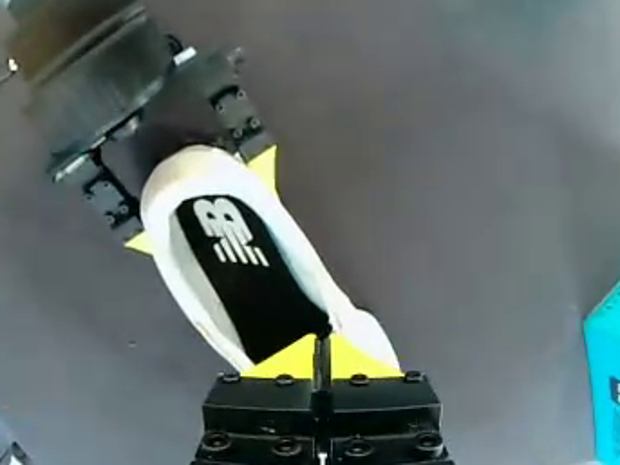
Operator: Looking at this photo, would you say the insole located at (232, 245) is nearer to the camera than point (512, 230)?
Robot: Yes
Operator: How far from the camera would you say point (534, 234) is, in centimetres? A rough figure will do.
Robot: 34 cm.
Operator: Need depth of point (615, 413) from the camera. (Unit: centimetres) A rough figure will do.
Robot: The depth is 35 cm.
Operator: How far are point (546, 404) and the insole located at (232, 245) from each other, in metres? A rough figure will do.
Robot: Around 0.43 m, point to point.
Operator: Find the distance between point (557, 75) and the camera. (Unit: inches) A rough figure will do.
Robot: It's roughly 12 in from the lens.
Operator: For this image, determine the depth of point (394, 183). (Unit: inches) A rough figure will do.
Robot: It's roughly 12 in from the lens.
